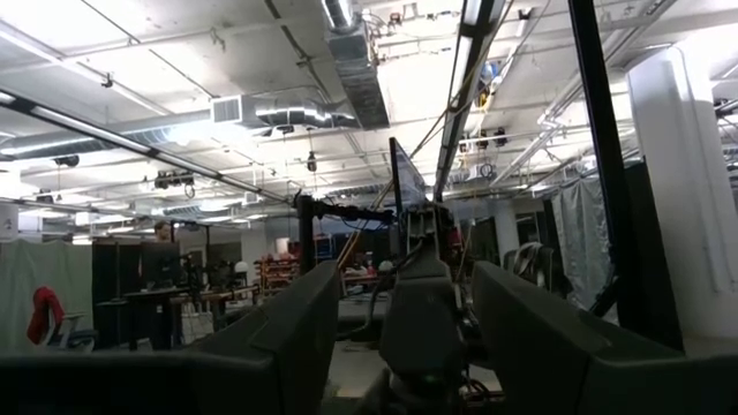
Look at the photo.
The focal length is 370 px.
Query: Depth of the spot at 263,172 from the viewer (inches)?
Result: Approx. 212.0 in.
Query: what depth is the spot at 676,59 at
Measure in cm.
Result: Approx. 342.2 cm.
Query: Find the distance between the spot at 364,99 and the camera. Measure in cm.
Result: Approx. 331.0 cm.
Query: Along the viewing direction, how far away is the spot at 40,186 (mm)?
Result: Approx. 4881 mm.
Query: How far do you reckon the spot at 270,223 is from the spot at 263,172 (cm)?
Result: Approx. 73.9 cm.
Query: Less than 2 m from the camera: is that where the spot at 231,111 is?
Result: No.
